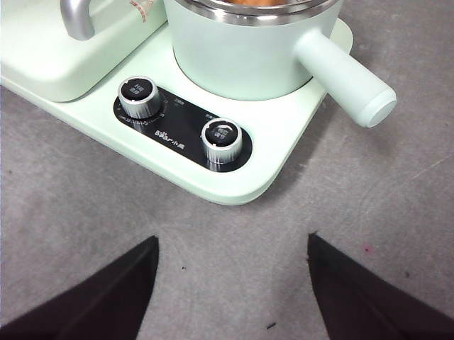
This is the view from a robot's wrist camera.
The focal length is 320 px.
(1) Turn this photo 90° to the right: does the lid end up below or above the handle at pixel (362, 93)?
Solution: above
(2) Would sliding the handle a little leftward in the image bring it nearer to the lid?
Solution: yes
